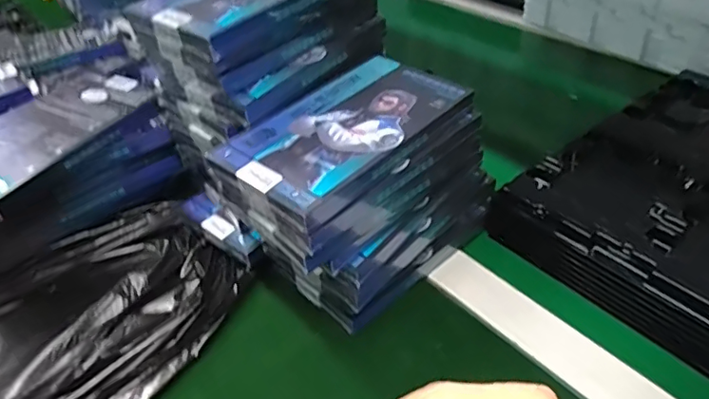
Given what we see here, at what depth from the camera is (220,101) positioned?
38.7 cm

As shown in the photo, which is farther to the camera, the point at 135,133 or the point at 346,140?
the point at 135,133

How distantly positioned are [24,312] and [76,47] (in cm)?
38.7

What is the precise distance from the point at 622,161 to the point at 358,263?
0.838 feet

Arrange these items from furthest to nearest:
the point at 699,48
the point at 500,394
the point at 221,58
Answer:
the point at 699,48
the point at 221,58
the point at 500,394

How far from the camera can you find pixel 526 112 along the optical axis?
2.864 ft

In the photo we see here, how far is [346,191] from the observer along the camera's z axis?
32.9cm

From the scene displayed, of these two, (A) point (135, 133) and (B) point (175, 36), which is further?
(A) point (135, 133)

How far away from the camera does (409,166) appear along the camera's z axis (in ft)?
1.19

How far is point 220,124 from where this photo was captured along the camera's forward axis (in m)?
0.40

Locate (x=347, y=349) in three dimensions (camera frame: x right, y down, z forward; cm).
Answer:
(-0.5, 10.7, 39.5)

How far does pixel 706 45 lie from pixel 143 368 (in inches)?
26.12

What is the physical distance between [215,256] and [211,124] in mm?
121

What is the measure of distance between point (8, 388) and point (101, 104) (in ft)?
0.74

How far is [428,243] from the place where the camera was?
0.42 meters

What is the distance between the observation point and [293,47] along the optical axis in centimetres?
40.9

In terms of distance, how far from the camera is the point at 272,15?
0.37 meters

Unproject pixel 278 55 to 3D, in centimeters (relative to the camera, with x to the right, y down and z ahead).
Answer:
(-5.5, -10.4, 40.1)

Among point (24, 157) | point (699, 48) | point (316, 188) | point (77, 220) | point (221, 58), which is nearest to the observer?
point (316, 188)

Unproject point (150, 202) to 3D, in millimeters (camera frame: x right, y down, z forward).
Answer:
(-185, 3, 501)

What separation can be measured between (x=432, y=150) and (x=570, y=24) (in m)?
0.50

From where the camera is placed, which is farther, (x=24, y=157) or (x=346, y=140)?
(x=24, y=157)

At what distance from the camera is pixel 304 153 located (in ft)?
1.15
